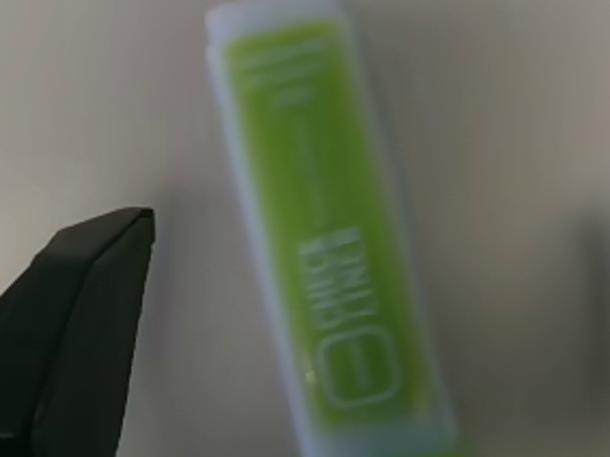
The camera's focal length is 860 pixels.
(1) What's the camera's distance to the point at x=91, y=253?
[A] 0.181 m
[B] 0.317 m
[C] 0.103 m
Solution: [C] 0.103 m
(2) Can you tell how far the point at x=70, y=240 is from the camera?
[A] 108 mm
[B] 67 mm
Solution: [A] 108 mm
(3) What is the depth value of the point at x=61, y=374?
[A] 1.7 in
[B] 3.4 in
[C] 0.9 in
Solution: [B] 3.4 in
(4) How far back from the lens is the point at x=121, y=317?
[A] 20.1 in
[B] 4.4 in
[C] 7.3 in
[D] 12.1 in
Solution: [B] 4.4 in
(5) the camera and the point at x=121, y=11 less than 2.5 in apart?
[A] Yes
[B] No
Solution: [B] No
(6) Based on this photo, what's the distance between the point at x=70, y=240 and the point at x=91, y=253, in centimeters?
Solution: 0.6 cm
